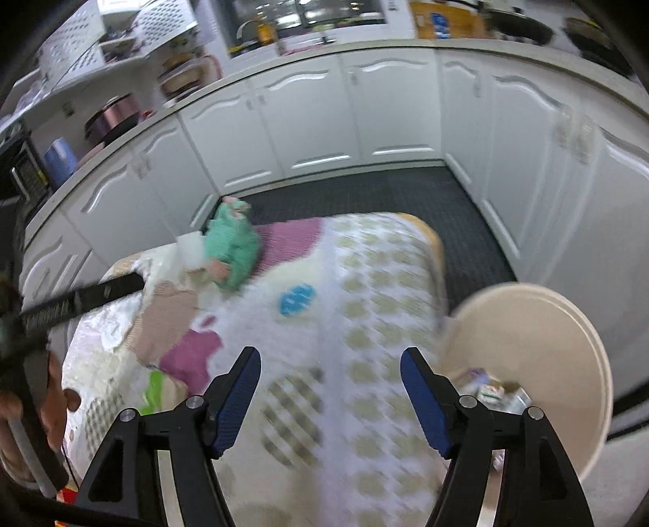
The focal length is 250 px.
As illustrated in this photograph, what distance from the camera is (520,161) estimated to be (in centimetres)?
49.0

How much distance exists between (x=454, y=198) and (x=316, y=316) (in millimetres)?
1110

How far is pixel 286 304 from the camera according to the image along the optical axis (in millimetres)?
218

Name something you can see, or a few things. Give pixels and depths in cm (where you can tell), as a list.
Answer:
- beige round bin (540,365)
- patchwork-covered table (325,324): 19.6 cm
- white block (191,247): 24.8 cm

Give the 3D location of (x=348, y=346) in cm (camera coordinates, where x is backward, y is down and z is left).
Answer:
(-18.0, 4.3, -1.6)

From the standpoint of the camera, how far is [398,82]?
2.804 ft

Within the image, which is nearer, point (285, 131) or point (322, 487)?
point (322, 487)

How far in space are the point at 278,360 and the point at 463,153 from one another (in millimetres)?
1166

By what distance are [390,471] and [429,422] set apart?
0.254 ft

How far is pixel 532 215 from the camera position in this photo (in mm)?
502

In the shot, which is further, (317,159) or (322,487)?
(317,159)

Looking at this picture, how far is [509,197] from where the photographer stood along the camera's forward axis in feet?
2.02

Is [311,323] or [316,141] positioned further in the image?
[316,141]

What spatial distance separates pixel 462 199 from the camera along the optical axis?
1.00 meters

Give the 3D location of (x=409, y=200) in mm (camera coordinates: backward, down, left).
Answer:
(-1081, -411, -388)

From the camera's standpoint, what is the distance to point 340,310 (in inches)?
7.89

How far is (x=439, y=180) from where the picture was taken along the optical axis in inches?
44.27

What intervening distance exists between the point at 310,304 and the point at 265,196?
1.35 m
